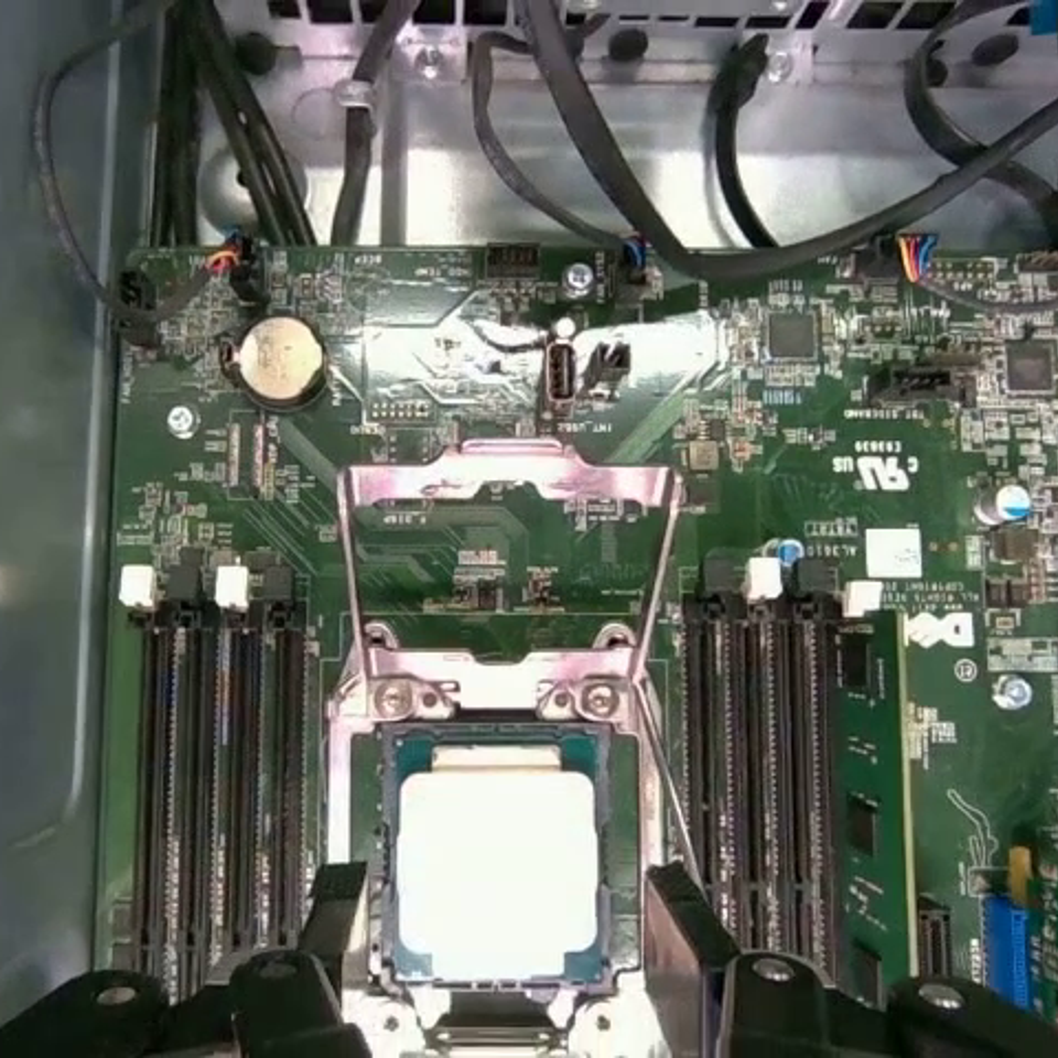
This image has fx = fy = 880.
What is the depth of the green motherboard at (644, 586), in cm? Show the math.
Physical size ≈ 16.3 cm
Edge pixels: (632, 971), (654, 268)
Size in pixels = √((654 − 632)² + (971 − 268)²) = 703 px
Distance from the camera = focal length × physical size ÷ size in pixels = 880 × 16.3 ÷ 703 = 20.4 cm
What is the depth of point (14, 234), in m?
0.17
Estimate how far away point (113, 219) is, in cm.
20.9
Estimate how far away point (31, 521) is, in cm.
17.4
